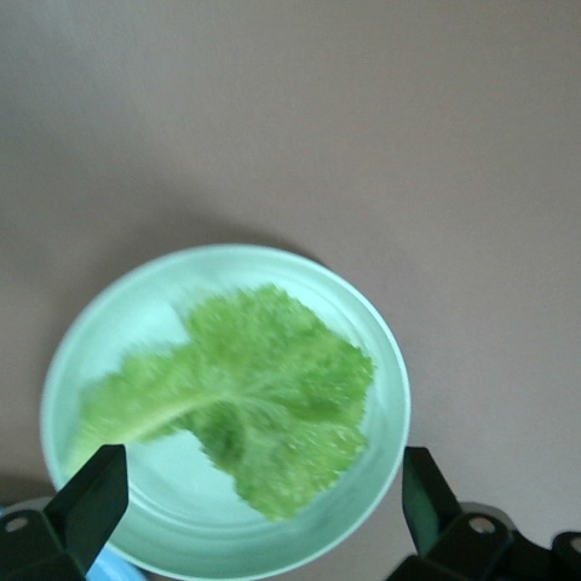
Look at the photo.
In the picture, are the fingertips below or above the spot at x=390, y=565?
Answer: above
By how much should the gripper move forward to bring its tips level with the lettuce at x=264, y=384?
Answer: 0.098 m
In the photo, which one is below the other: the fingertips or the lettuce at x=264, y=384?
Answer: the fingertips
